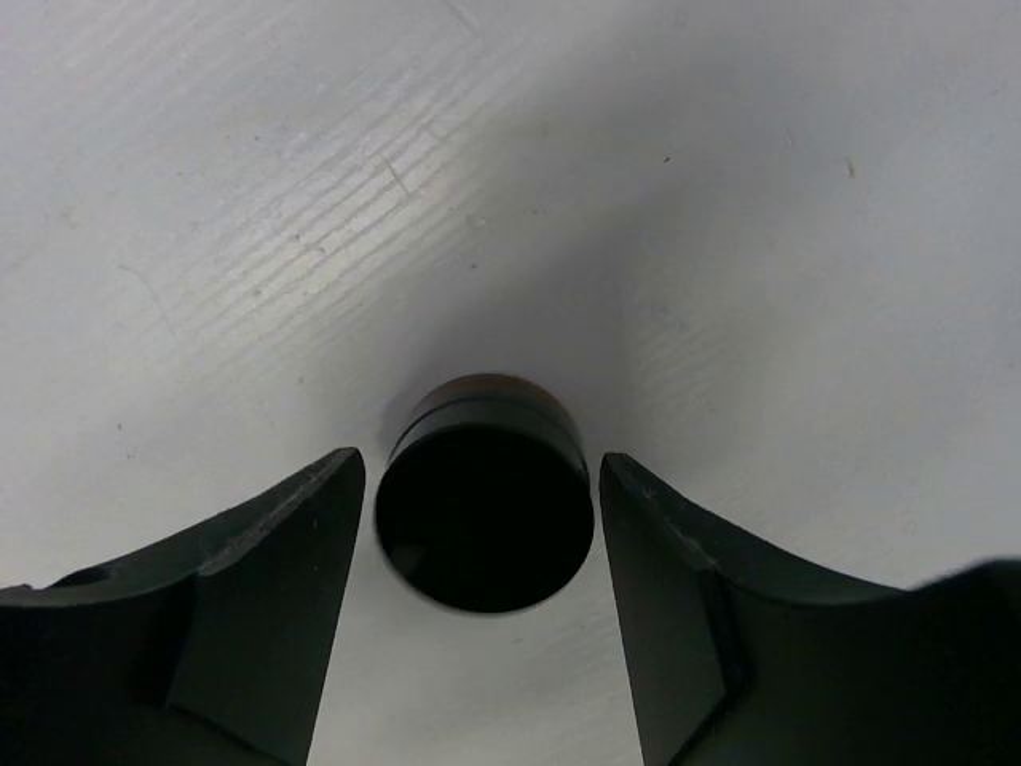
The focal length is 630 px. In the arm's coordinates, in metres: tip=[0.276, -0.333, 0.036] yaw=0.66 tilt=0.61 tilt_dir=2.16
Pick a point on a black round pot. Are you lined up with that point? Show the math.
Black round pot: at (484, 501)
Going straight down, the gripper lands at: (481, 463)
Error right in the picture: about 0.000 m
Error up in the picture: about -0.004 m
Picture right, in the arm's axes = (cos(yaw), sin(yaw)) = (cos(0.66), sin(0.66)) = (0.790, 0.613)
Picture up, in the arm's axes = (-sin(yaw), cos(yaw)) = (-0.613, 0.790)
Move = error right * picture right + error up * picture up = 0.000 * (0.790, 0.613) + (-0.004) * (-0.613, 0.790) = (0.002, -0.003) m
Goal = tip + move = (0.276, -0.333) + (0.002, -0.003) = (0.278, -0.336) m
Distance to move = sqrt(0.002^2 + (-0.003)^2) = 0.004 m
Lined up (within 0.02 m)? 0.004 < 0.02, so yes
